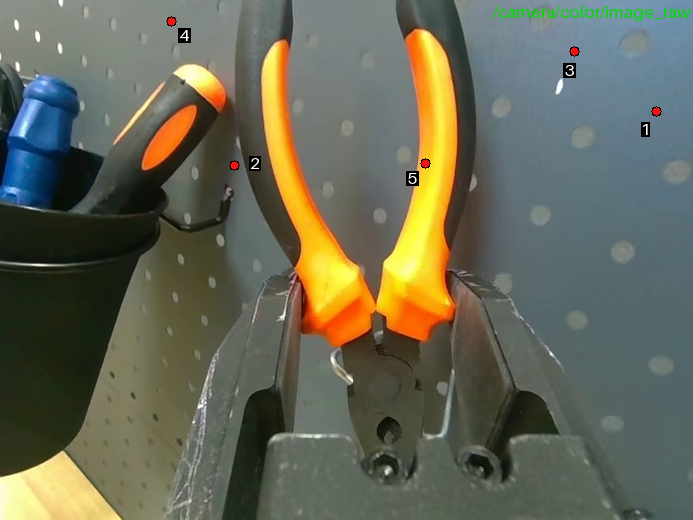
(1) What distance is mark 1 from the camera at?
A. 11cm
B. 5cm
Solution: A
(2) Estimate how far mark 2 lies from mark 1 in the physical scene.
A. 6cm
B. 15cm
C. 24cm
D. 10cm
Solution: B
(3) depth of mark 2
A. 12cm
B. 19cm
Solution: B
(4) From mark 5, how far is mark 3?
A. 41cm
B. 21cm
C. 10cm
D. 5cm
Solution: D
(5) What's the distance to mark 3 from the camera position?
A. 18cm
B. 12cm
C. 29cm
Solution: B
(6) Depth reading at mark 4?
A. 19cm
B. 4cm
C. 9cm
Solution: A
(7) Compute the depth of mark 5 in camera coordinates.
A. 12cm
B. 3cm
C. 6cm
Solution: A
